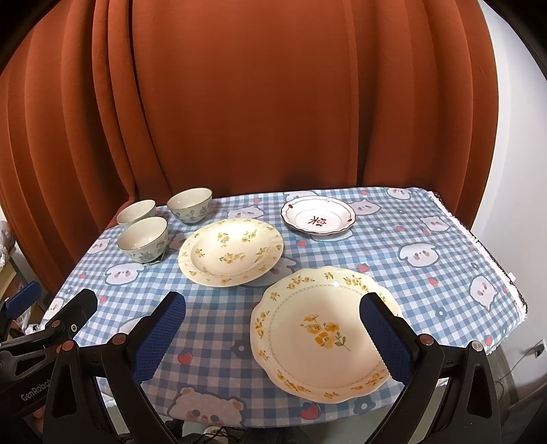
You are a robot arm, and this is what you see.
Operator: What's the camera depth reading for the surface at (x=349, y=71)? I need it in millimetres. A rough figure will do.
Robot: 409mm
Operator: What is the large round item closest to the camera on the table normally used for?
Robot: It is a plate, normally used for serving or eating food.
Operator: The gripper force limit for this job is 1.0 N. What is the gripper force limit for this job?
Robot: 1.0 N
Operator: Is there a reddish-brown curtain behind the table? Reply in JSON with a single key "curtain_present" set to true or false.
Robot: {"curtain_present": true}
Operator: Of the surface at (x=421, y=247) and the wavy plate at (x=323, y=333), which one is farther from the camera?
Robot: The surface at (x=421, y=247)
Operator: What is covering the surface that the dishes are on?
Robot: The dishes are on a blue and white checked tablecloth with a printed animal pattern.
